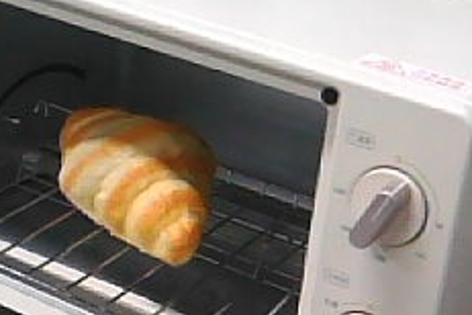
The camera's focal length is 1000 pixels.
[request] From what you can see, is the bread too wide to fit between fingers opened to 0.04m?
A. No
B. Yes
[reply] B.
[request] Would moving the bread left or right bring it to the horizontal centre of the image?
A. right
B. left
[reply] A.
